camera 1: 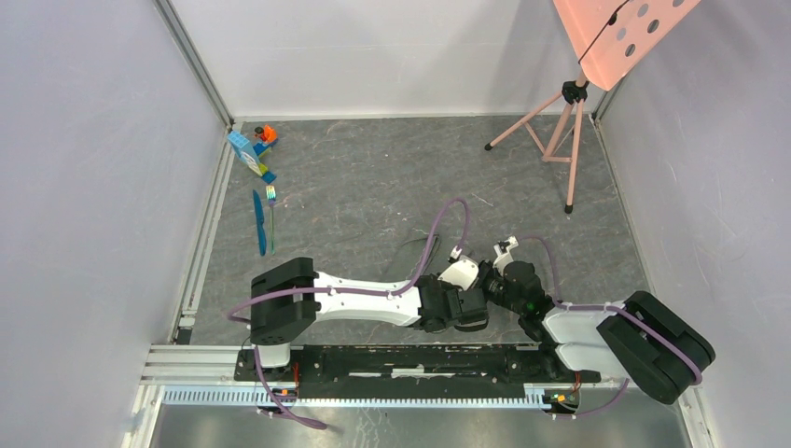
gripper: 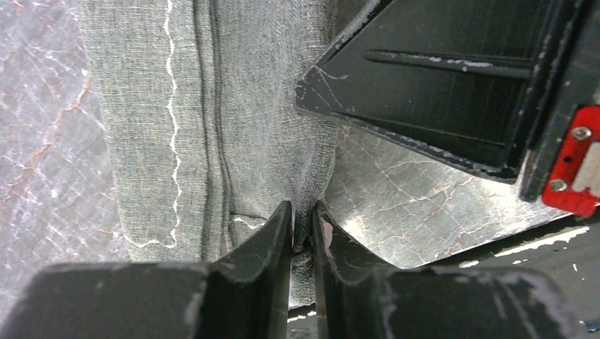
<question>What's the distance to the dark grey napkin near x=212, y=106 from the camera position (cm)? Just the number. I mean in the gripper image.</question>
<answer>17.6</answer>
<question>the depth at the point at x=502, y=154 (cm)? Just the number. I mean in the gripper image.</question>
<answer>7.5</answer>
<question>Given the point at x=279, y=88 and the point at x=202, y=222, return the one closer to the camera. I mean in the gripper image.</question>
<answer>point at x=279, y=88</answer>
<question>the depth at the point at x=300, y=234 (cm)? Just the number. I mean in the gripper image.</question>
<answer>14.7</answer>
